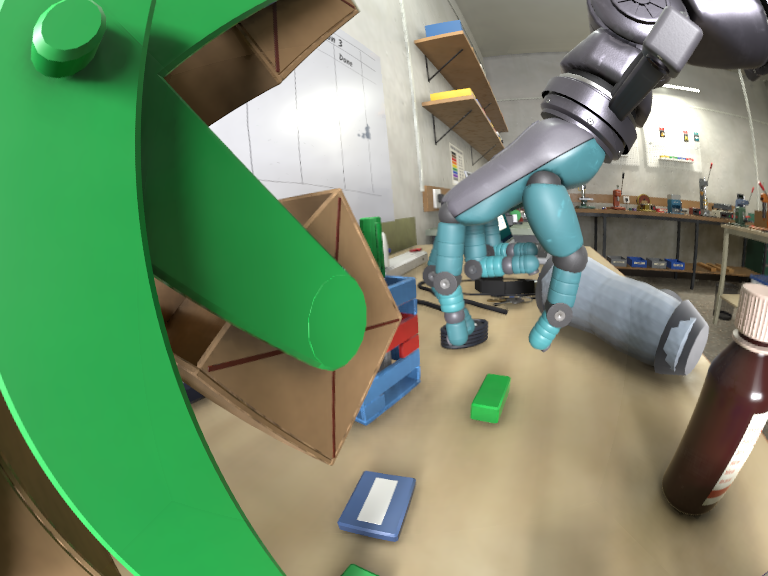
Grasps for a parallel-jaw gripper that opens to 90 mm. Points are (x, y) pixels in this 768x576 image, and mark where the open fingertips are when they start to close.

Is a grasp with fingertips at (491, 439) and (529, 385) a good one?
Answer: No

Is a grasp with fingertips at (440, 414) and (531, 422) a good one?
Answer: Yes

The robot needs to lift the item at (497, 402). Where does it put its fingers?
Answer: [[464, 397], [519, 406]]

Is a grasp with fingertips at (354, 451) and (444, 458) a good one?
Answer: No

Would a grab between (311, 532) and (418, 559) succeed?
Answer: No

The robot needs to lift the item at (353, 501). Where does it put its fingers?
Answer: [[332, 496], [430, 514]]

